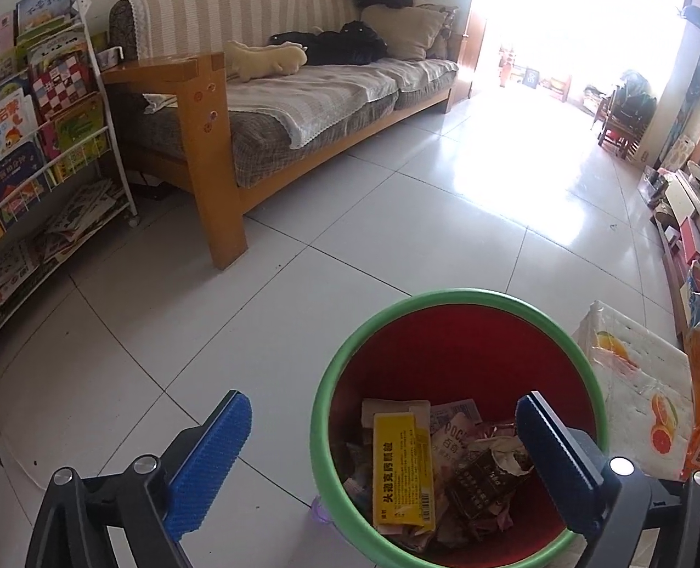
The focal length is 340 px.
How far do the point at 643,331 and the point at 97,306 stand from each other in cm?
126.6

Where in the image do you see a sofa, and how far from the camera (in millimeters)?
(300, 93), 917 millimeters

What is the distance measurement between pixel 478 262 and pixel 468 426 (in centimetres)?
78.1

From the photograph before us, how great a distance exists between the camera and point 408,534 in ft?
0.818

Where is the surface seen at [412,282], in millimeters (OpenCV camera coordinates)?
(178, -4, 947)

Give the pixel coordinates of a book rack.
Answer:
[15,164]

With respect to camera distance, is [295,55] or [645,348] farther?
[295,55]

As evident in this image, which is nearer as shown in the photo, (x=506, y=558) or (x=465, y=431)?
(x=506, y=558)

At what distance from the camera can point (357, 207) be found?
3.848 ft

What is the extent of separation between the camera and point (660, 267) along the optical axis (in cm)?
114.6

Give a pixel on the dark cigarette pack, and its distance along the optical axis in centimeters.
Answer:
(480, 488), 25.8 centimeters

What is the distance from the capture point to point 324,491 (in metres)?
0.178

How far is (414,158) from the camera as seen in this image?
1.476 metres

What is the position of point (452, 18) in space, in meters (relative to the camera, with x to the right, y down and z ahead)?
(0.570, -1.647, 1.524)

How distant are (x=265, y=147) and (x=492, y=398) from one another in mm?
756

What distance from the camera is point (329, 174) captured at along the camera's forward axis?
1322mm

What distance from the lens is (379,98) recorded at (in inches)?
45.30

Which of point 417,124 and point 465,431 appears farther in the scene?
point 417,124

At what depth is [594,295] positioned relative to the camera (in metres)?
0.965

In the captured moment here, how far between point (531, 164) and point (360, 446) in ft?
6.104
